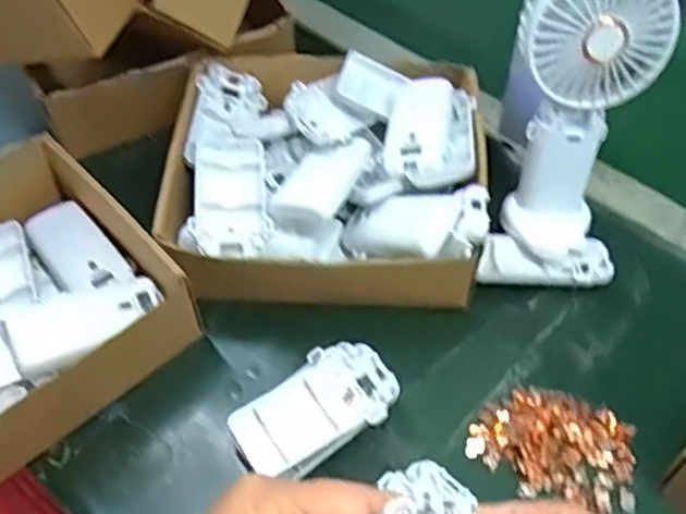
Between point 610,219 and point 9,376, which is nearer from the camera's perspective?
point 9,376

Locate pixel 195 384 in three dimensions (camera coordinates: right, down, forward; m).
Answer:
(-0.097, 0.084, 0.474)

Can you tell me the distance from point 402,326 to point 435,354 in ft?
0.095

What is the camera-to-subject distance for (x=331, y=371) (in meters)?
0.437

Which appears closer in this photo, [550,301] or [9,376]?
[9,376]

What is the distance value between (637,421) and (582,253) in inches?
4.81

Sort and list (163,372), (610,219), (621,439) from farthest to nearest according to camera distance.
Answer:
(610,219) → (163,372) → (621,439)

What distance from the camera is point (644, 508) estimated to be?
1.343 ft

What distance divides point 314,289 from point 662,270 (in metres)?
0.240

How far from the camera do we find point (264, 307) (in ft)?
1.617

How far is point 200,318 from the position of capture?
47.7 centimetres

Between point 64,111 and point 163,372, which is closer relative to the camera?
point 163,372

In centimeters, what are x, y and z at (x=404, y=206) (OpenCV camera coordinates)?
(4.1, -3.3, 47.5)

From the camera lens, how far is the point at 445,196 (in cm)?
45.7

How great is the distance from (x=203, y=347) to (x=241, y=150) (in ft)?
0.444

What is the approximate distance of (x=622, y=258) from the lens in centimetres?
50.3

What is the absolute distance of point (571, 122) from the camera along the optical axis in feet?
1.522

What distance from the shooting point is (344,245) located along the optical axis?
0.494 meters

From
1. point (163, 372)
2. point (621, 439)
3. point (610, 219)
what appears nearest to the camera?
point (621, 439)

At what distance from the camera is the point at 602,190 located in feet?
1.791

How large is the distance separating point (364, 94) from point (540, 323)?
0.696 ft

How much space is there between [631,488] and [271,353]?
0.235m

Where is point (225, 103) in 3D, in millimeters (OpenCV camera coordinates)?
(-89, -117, 549)
